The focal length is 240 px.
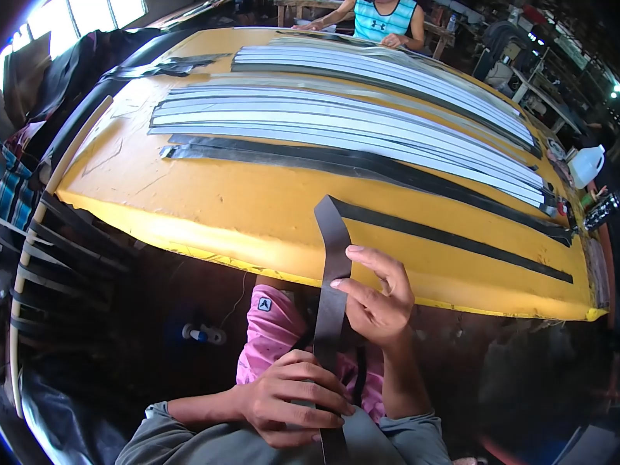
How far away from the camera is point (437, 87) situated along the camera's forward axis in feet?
1.930

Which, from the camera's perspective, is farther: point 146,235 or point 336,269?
point 146,235

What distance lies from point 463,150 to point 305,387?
2.028 feet

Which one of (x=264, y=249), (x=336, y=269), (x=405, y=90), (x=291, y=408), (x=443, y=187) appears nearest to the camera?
(x=291, y=408)

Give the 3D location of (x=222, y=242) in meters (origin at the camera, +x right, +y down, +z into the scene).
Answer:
(-0.163, 0.018, 0.424)

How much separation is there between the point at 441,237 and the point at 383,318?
0.935 ft

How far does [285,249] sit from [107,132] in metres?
0.727

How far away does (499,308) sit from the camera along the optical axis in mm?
386

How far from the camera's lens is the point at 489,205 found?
46.3 centimetres

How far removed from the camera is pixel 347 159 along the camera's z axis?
486mm

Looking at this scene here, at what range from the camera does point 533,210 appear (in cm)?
46.8

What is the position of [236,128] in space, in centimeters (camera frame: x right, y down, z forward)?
(-17.3, -24.6, 50.4)

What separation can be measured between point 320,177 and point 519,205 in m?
0.563

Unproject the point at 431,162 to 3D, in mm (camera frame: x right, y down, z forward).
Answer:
(282, -166, 487)

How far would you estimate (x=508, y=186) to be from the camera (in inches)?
18.92

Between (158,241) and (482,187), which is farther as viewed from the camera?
(482,187)

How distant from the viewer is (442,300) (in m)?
0.403

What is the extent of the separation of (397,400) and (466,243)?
33.4 centimetres

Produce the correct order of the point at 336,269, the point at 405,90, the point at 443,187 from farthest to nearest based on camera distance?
1. the point at 405,90
2. the point at 443,187
3. the point at 336,269

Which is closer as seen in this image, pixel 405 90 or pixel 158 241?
pixel 158 241

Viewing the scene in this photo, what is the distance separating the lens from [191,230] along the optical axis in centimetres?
42.4

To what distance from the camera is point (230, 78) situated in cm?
63.2

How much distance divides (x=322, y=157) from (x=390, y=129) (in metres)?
0.180
